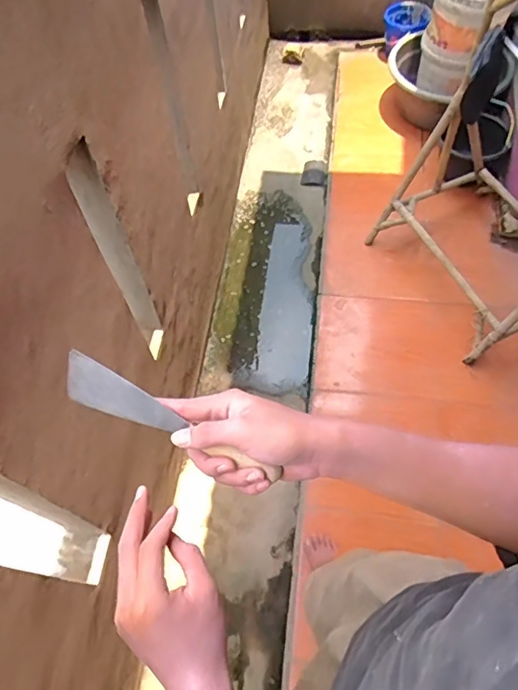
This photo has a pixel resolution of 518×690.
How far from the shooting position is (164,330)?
131.9 cm

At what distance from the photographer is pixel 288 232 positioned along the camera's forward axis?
2.047 meters

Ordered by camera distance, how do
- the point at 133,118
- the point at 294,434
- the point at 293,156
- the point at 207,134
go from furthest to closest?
the point at 293,156 > the point at 207,134 > the point at 133,118 > the point at 294,434

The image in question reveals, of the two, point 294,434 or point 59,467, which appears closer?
point 294,434

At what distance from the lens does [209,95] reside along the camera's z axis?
1.536 metres

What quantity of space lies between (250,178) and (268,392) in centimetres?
100.0

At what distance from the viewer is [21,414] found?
70.0 cm

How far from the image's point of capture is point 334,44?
252.8cm

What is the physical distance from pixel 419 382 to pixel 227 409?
139.2 cm

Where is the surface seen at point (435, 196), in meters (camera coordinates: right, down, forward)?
(0.676, -0.570, 1.938)

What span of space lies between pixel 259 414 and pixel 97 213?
2.288 ft

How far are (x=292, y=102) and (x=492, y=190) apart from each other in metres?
1.038

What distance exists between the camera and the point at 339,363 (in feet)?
5.787

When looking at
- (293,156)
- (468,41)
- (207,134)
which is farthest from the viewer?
(293,156)

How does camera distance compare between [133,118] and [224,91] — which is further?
[224,91]

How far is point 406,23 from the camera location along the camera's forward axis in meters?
2.339

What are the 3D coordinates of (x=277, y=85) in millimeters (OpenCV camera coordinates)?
(87, -1252, 2440)

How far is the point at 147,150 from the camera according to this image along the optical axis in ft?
3.530

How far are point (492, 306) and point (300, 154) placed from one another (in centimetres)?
105.5

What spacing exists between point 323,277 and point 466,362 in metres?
0.609

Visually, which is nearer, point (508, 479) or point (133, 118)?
point (508, 479)

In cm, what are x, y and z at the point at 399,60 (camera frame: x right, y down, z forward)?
(59.5, -120.7, 214.3)

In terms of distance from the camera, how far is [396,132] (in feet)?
7.528
